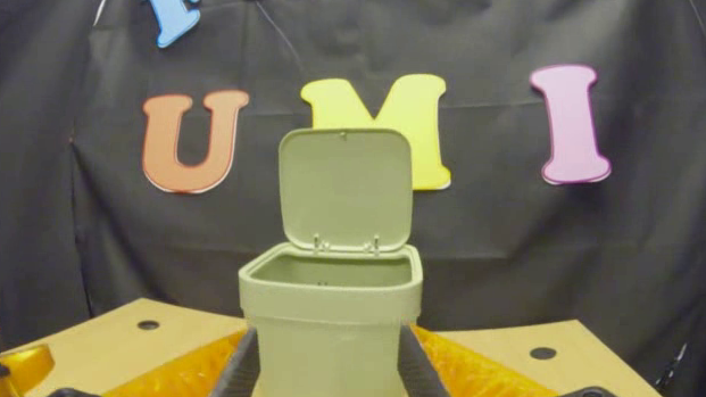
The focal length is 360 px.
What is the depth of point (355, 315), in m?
0.335
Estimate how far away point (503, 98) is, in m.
0.734
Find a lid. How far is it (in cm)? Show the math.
Pixel: (346, 185)
Edge pixels: (280, 190), (412, 190)
Size in the image = 412 − 280 = 132 px
True size ≈ 19.2 cm
Distance = focal length × true size / size in the image = 360 × 19.2 / 132 = 52.4 cm
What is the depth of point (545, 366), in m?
0.496
